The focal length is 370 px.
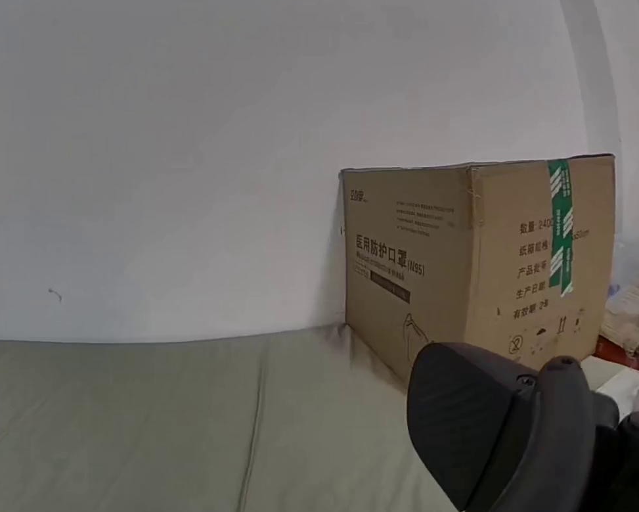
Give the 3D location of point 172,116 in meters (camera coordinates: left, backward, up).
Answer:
(0.418, -0.966, 0.402)

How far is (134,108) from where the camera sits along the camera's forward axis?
0.922 meters

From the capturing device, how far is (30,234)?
2.909 ft

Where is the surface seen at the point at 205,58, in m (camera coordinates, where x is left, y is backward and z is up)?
(0.316, -0.962, 0.586)

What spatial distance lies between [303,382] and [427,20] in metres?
1.246

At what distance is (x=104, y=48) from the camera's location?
0.848 m

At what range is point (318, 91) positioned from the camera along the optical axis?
3.592 feet

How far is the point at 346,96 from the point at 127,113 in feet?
2.267

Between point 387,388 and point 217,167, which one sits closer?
point 387,388

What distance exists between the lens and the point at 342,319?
127.3 centimetres

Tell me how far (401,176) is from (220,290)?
2.047ft

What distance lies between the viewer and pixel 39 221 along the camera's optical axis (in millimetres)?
890

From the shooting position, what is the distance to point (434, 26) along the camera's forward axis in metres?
1.187

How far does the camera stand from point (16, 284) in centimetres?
90.0

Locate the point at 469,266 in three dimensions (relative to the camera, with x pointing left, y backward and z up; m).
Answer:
(-0.271, -0.656, -0.028)

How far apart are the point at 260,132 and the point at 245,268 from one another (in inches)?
16.36

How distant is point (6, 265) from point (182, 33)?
935 millimetres

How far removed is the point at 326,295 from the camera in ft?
4.061

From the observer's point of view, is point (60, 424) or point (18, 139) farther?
point (18, 139)

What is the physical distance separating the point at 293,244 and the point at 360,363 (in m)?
0.415

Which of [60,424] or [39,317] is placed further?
[39,317]
